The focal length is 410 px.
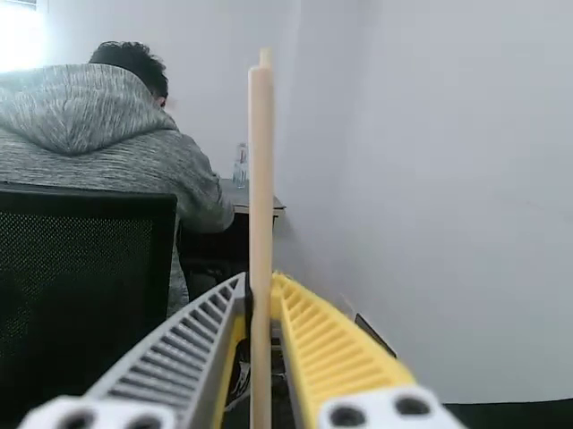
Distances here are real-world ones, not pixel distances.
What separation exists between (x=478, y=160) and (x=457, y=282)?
28.6 centimetres

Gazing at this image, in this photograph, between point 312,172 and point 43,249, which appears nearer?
point 43,249

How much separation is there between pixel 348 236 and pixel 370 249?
0.150 m

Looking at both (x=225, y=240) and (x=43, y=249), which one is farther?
(x=225, y=240)

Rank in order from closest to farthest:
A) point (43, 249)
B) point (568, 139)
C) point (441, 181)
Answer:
point (43, 249), point (568, 139), point (441, 181)

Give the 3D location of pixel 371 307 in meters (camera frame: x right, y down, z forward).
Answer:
(0.306, 0.318, 1.321)

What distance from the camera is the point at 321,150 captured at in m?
1.633

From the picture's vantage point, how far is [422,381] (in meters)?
1.065

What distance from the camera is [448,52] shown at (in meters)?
1.022

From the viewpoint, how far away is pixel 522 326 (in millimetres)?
791

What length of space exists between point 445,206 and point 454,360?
365 mm

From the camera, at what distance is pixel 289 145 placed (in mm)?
1754

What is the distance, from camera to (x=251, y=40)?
65.77 inches

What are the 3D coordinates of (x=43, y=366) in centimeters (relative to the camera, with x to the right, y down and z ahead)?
(-32.0, 21.7, 56.0)

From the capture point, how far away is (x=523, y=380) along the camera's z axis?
0.785 metres

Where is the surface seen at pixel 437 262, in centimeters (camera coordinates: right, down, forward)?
(40.5, 13.4, 102.9)

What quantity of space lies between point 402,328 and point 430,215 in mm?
341

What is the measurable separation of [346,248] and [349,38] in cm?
77.2

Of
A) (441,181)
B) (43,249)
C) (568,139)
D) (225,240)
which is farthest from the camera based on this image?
(225,240)

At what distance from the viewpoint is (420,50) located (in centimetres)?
112.8

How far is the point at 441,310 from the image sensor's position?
100.8 cm

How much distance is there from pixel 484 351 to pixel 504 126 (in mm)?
479
